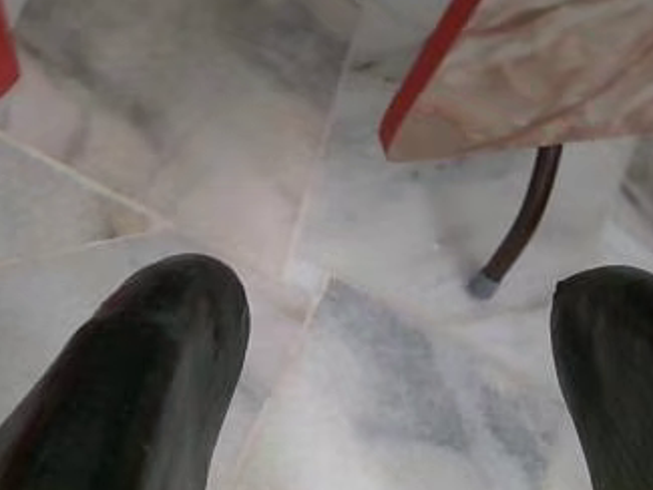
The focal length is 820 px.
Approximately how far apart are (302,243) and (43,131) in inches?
10.30

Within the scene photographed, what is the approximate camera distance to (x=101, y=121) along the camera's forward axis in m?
0.766

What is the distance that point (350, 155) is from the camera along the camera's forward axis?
83.0 cm

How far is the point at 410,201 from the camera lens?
831 millimetres

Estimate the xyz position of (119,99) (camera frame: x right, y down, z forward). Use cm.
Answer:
(-20.0, -14.0, 78.0)

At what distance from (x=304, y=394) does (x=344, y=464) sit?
71 mm

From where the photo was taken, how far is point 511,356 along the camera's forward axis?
80.3 centimetres

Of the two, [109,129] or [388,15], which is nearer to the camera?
[109,129]

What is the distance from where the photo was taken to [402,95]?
0.492m

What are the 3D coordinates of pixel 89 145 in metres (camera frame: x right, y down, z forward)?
(-0.221, -0.092, 0.753)

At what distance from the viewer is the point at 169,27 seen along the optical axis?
82.4 cm

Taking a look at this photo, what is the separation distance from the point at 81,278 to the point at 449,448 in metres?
0.368

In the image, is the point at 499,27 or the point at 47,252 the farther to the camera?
the point at 47,252

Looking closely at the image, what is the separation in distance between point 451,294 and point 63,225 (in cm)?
37.5

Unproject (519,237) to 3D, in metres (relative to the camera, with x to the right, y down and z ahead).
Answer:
(0.178, -0.006, 0.745)

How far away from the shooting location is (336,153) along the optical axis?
0.827 meters

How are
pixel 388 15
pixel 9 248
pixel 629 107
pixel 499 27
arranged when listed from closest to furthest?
pixel 499 27
pixel 629 107
pixel 9 248
pixel 388 15

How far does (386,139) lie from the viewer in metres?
0.520

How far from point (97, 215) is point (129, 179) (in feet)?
0.155

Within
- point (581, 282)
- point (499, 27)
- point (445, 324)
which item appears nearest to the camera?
point (581, 282)

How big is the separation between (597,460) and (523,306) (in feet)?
2.486

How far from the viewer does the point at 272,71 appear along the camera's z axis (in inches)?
33.02

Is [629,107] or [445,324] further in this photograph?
[445,324]
